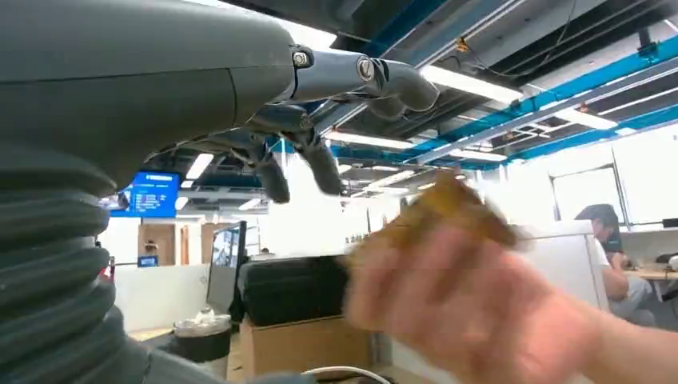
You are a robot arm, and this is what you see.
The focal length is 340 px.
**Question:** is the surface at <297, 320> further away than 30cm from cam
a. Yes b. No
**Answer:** a

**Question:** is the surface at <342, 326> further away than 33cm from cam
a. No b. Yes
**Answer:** b

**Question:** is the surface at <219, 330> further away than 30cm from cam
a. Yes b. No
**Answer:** a

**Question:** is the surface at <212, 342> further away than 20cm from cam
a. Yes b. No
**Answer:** a

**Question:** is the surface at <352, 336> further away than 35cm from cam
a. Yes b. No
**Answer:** a

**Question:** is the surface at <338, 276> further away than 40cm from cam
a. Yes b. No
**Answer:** a

